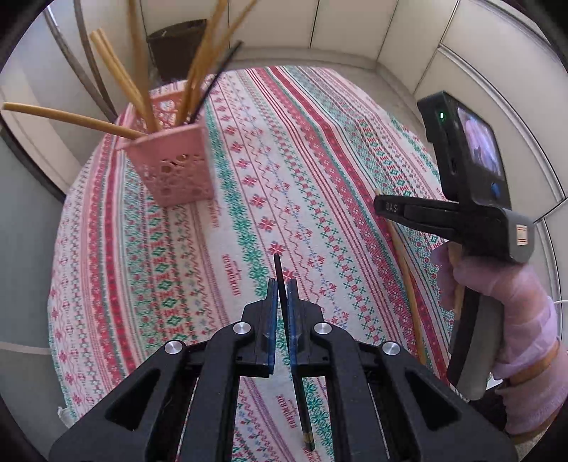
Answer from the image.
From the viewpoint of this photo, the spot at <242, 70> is 13.4 inches away.
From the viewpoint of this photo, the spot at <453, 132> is 4.1 inches away.
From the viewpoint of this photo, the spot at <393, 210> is 6.3 inches away.
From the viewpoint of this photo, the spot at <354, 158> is 10.8 inches away.
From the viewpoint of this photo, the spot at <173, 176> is 7.2 inches away.
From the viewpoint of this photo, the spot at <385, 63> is 32.9 inches away.
